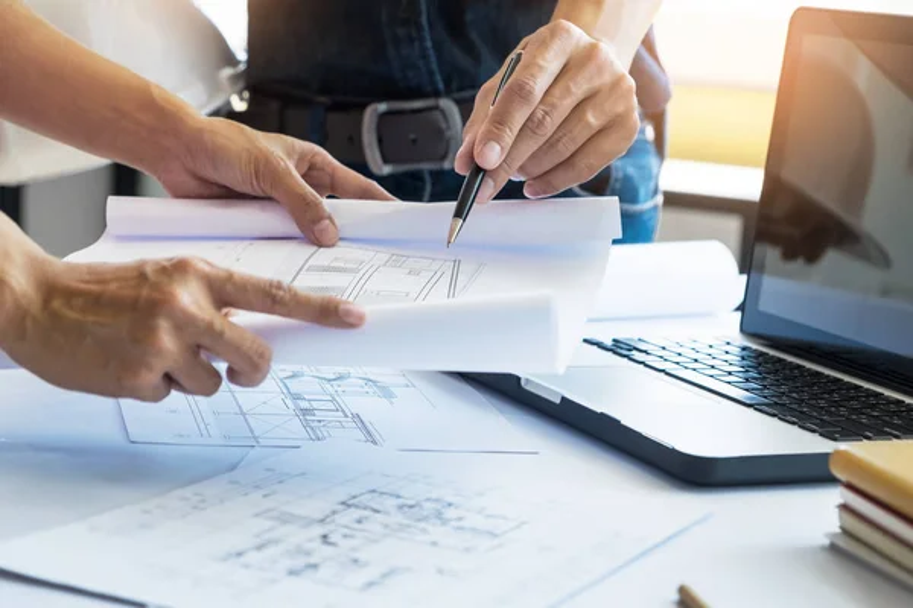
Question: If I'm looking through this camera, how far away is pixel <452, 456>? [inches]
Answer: 44.0 inches

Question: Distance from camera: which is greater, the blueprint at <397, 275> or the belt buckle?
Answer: The belt buckle

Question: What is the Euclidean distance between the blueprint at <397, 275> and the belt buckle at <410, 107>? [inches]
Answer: 13.1 inches

